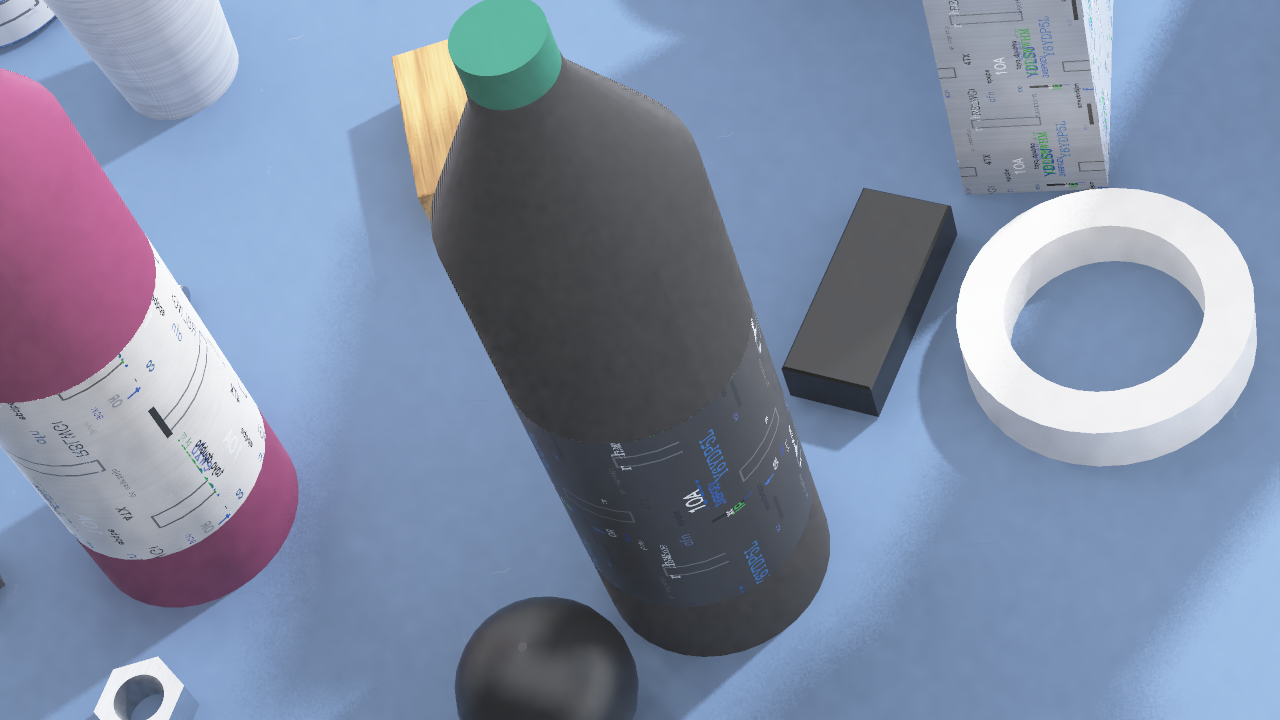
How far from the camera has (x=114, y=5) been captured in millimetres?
1141

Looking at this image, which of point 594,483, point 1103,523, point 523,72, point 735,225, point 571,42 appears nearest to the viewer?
point 523,72

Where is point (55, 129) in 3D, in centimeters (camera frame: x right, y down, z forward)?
(-19.6, -7.7, 89.9)

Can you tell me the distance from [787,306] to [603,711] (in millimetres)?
211

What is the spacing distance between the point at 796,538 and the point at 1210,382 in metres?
0.165

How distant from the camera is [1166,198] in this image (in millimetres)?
1041

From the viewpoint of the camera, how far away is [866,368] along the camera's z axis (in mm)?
1033

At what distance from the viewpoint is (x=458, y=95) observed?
1147 millimetres

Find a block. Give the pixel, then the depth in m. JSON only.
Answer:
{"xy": [870, 301], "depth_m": 1.050}

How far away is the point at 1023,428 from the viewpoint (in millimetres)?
1010

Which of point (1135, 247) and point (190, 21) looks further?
point (190, 21)

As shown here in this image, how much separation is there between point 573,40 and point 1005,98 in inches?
9.13

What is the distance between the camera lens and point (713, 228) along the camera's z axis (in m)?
0.843

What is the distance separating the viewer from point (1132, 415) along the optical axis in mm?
992

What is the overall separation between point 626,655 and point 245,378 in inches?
9.78

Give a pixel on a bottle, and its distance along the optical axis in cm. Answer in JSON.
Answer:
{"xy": [626, 339], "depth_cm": 83.3}

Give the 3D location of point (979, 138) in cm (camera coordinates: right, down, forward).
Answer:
(13.4, -8.7, 106.0)

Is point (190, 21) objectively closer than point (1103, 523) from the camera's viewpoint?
No

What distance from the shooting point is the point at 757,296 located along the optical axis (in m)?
1.090
